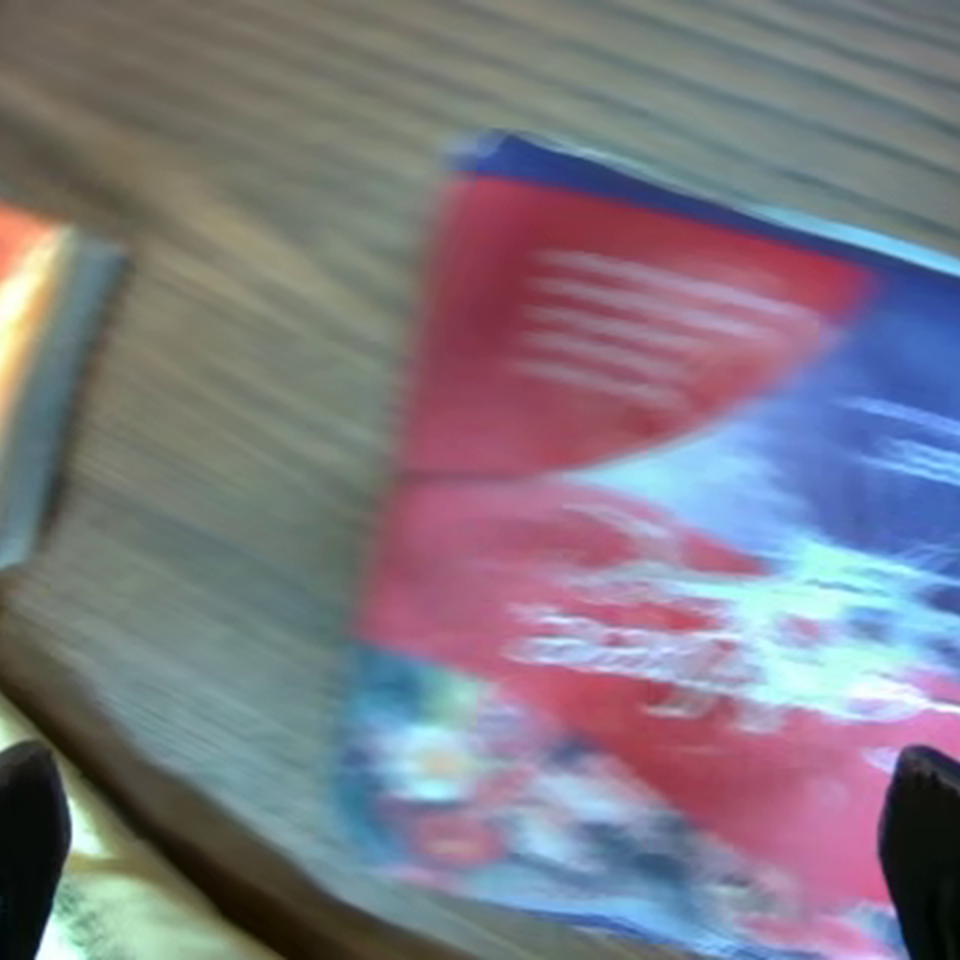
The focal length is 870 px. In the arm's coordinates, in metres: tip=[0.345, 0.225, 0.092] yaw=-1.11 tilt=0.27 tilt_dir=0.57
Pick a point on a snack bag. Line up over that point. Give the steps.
Snack bag: at (817, 478)
Going straight down, the gripper lands at: (477, 659)
Error right in the picture ≈ 0.051 m
Error up in the picture ≈ 0.028 m
Picture right, in the arm's axes = (cos(yaw), sin(yaw)) = (cos(-1.11), sin(-1.11)) = (0.445, -0.896)
Picture up, in the arm's axes = (-sin(yaw), cos(yaw)) = (0.896, 0.445)
Move = error right × picture right + error up × picture up = 0.051 × (0.445, -0.896) + 0.028 × (0.896, 0.445) = (0.048, -0.033) m
New position = tip + move = (0.345, 0.225) + (0.048, -0.033) = (0.393, 0.192) m
Distance to move = √(0.048² + (-0.033)²) = 0.058 m
Lined up before the move (within 0.02 m)? 0.058 ≥ 0.02, so no
